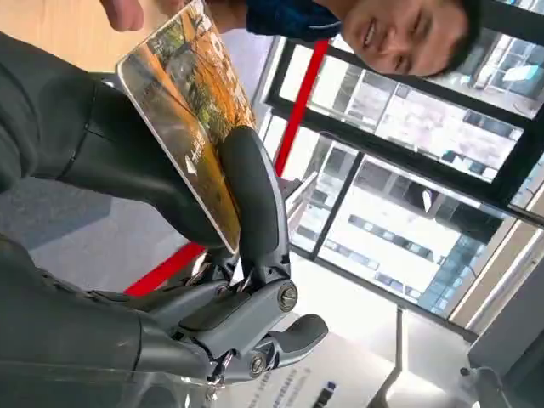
Operator: What depth would a depth sensor at the camera report for the surface at column 325, row 98 (m)? Answer in JSON.
Robot: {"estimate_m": 4.02}
Operator: What depth would a depth sensor at the camera report for the surface at column 372, row 267 (m)? Answer in JSON.
Robot: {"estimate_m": 4.35}
Operator: What depth would a depth sensor at the camera report for the surface at column 356, row 105 (m)? Answer in JSON.
Robot: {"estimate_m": 3.78}
Operator: What depth would a depth sensor at the camera report for the surface at column 285, row 74 (m)? Answer in JSON.
Robot: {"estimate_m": 4.13}
Operator: What depth would a depth sensor at the camera report for the surface at column 467, row 139 (m)? Answer in JSON.
Robot: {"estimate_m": 3.51}
Operator: What depth would a depth sensor at the camera report for the surface at column 272, row 98 (m)? Answer in JSON.
Robot: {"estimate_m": 4.24}
Operator: Please determine how far apart the surface at column 467, row 139 and the surface at column 272, row 98 are. Measure in m. Answer in JSON.
Robot: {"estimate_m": 2.07}
Operator: What distance is there between the surface at column 325, row 98 and the surface at column 285, row 74 (m)? Answer in JSON.
Robot: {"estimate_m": 0.54}
